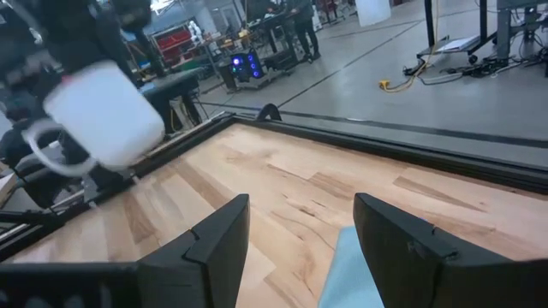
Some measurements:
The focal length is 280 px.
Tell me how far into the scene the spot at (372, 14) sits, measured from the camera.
Approx. 542 centimeters
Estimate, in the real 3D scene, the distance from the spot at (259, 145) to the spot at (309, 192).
Approx. 24 centimeters
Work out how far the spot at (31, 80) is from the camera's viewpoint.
Approx. 28 centimeters
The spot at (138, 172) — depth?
Approx. 71 centimeters
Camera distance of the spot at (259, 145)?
Approx. 62 centimeters
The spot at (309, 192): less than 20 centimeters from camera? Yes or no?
No
